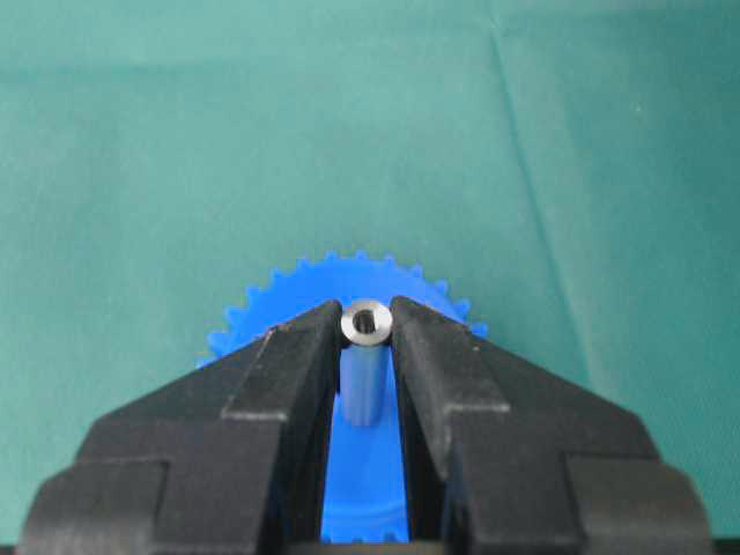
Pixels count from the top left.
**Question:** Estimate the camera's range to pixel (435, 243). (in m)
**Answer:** 0.244

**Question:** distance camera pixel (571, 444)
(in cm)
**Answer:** 8.3

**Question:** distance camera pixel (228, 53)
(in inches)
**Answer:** 10.4

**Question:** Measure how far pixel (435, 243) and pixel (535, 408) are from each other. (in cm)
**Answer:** 15.6

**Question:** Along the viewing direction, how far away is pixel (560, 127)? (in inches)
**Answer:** 10.2

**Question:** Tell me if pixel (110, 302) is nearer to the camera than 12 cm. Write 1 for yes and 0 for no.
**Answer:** 0

